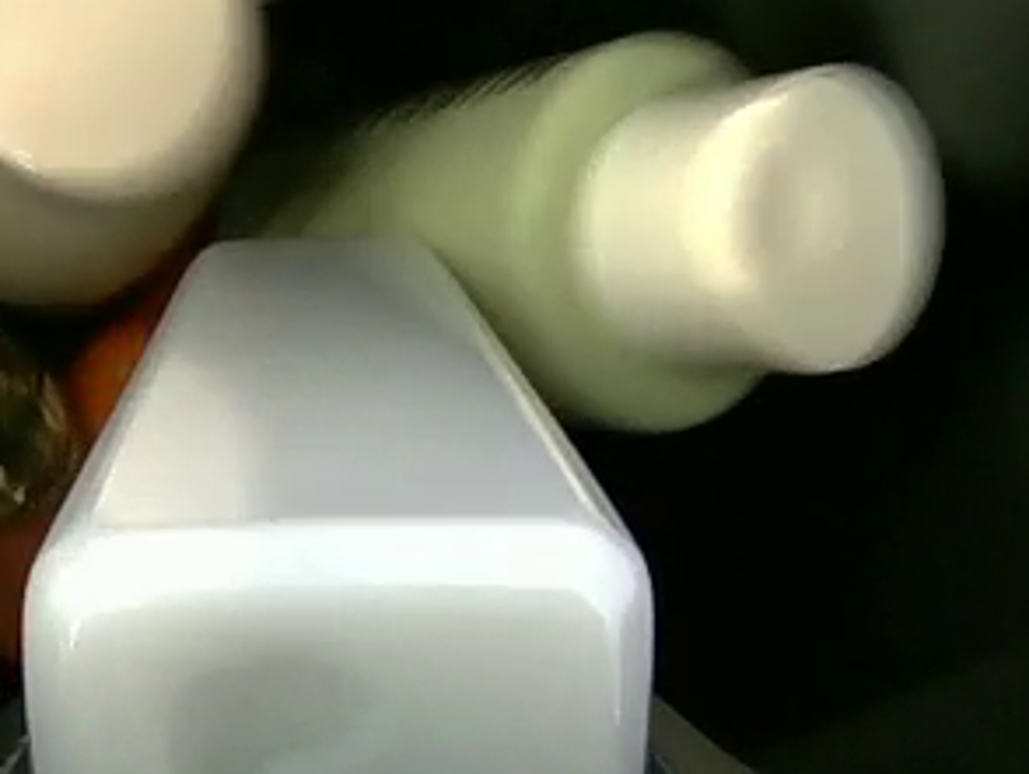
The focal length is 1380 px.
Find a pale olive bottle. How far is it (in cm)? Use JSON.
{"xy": [670, 225], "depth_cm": 20.2}
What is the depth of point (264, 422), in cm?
11.7
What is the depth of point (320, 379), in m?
0.133
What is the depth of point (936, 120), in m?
0.201
